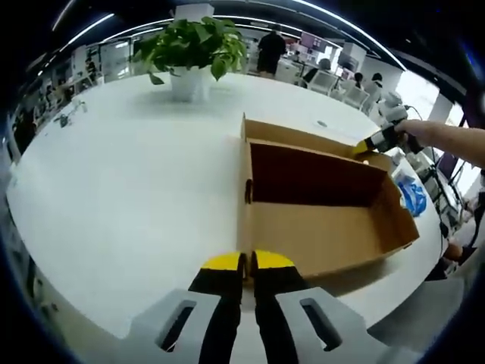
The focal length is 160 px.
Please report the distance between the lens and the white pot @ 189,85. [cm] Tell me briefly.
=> The depth of the white pot @ 189,85 is 42.2 centimeters.
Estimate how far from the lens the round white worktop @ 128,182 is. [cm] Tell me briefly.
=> The depth of the round white worktop @ 128,182 is 22.4 centimeters.
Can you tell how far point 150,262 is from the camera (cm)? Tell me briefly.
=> Point 150,262 appears at a camera distance of 15.5 centimeters.
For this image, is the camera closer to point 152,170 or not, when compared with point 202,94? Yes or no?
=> Yes
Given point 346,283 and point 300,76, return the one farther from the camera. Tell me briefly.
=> Comparing how far point 346,283 and point 300,76 are from the camera, the farther is point 300,76.
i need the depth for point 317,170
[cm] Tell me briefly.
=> The depth of point 317,170 is 21.9 centimeters.
